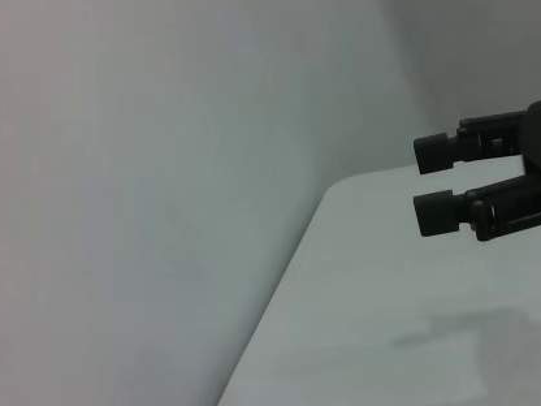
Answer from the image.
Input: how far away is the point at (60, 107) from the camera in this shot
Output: 39.0 centimeters
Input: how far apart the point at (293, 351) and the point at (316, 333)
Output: 1.9 centimeters
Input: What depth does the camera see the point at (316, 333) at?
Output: 48.9 centimeters
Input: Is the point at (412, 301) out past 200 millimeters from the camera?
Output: yes
